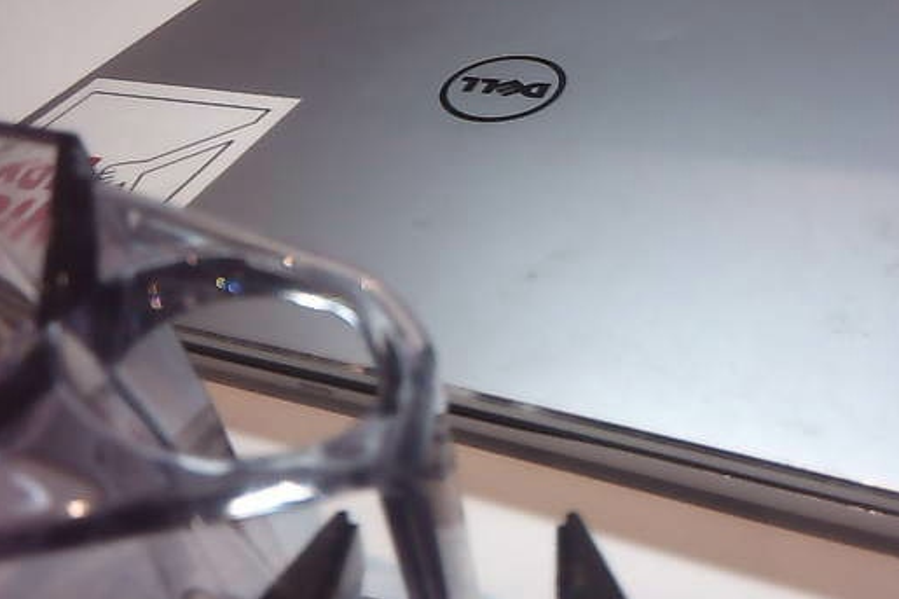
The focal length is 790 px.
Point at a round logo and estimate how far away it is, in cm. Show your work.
Position in the image: (501, 88)
Edges: (440, 89), (562, 89)
Span in the image = 562 - 440 = 122 px
True span ≈ 4.0 cm
Depth = focal length · true span / span in the image = 790 · 4.0 / 122 = 25.9 cm
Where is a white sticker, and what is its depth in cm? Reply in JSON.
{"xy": [161, 140], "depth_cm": 24.9}
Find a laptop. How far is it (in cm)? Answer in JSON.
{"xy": [723, 219], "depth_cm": 18.8}
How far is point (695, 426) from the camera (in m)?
0.146
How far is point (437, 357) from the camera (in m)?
0.167
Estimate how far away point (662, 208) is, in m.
0.195
